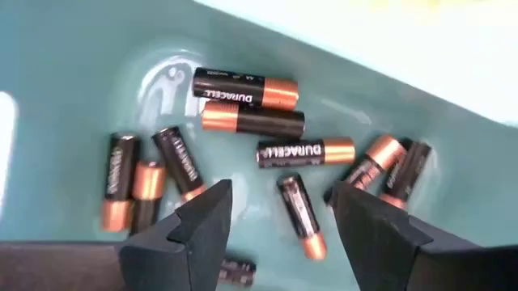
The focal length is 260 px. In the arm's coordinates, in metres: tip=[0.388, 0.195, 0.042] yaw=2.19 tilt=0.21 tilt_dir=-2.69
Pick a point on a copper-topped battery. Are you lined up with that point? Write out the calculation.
Copper-topped battery: at (328, 150)
Spot straight below the gripper: (280, 182)
Gap right in the picture ≈ 0.021 m
Gap up in the picture ≈ 0.016 m
Picture right, in the arm's axes = (cos(yaw), sin(yaw)) = (cos(2.19), sin(2.19)) = (-0.580, 0.814)
Picture up, in the arm's axes = (-sin(yaw), cos(yaw)) = (-0.814, -0.580)
Move = gap right * picture right + gap up * picture up = 0.021 * (-0.580, 0.814) + 0.016 * (-0.814, -0.580) = (-0.025, 0.008) m
New position = tip + move = (0.388, 0.195) + (-0.025, 0.008) = (0.363, 0.203) m
Distance to move = sqrt((-0.025)^2 + 0.008^2) = 0.026 m
Lined up (within 0.02 m)? 0.026 >= 0.02, so no
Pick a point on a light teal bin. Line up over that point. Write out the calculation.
Light teal bin: at (101, 57)
Spot straight below the gripper: (280, 182)
Gap right in the picture ≈ -0.073 m
Gap up in the picture ≈ 0.056 m
Picture right, in the arm's axes = (cos(yaw), sin(yaw)) = (cos(2.19), sin(2.19)) = (-0.580, 0.814)
Picture up, in the arm's axes = (-sin(yaw), cos(yaw)) = (-0.814, -0.580)
Move = gap right * picture right + gap up * picture up = -0.073 * (-0.580, 0.814) + 0.056 * (-0.814, -0.580) = (-0.003, -0.092) m
New position = tip + move = (0.388, 0.195) + (-0.003, -0.092) = (0.385, 0.103) m
Distance to move = sqrt((-0.003)^2 + (-0.092)^2) = 0.092 m
Lined up before the move (within 0.02 m)? 0.092 >= 0.02, so no
